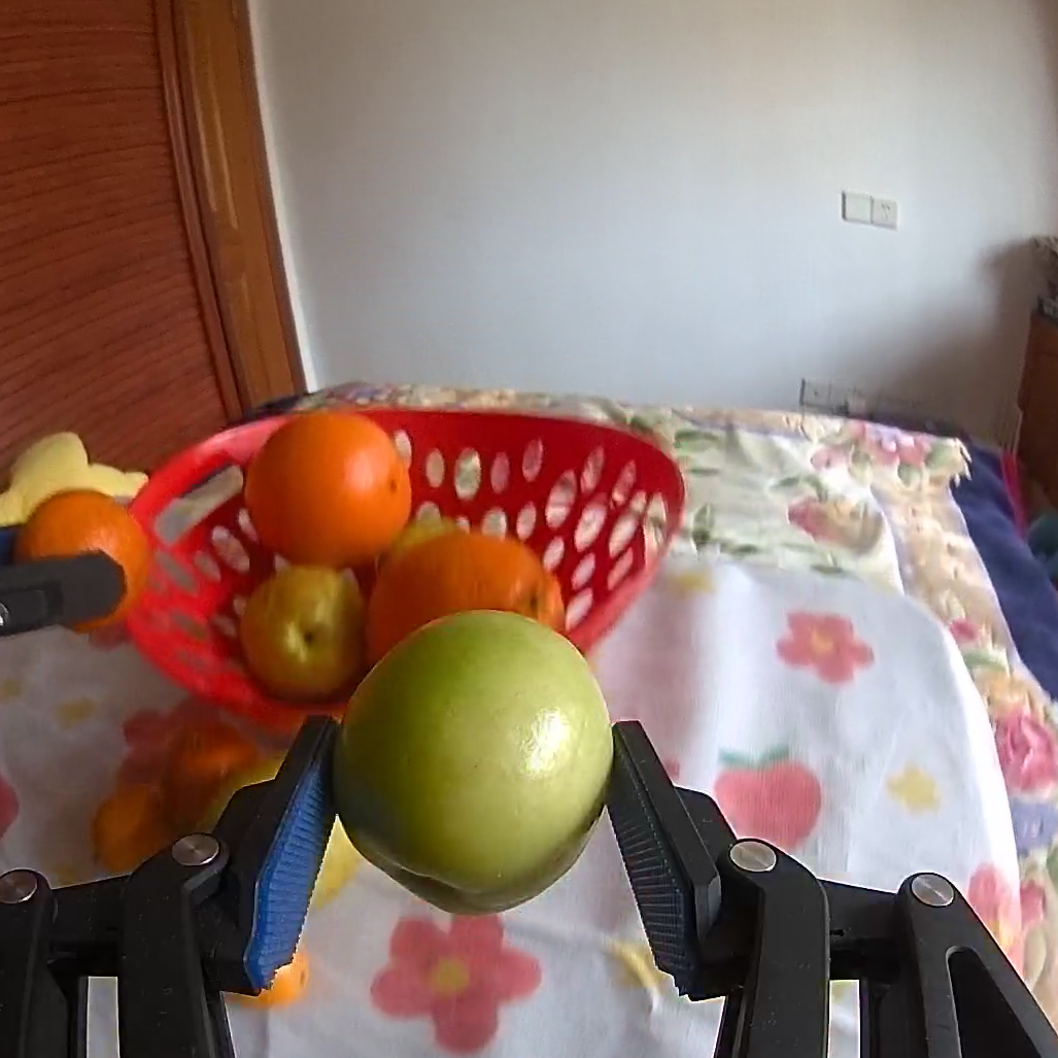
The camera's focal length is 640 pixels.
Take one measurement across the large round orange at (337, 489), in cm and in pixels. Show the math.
Actual span ≈ 8.1 cm
Edges: (244, 489), (410, 489)
Span in the image = 410 - 244 = 166 px
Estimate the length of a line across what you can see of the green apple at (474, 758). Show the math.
Actual span ≈ 4.6 cm
Edges: (352, 697), (597, 819)
Span in the image = √((597 - 352)² + (819 - 697)²) = 274 px
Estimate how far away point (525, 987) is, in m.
0.178
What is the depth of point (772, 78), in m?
1.216
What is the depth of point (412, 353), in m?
2.173
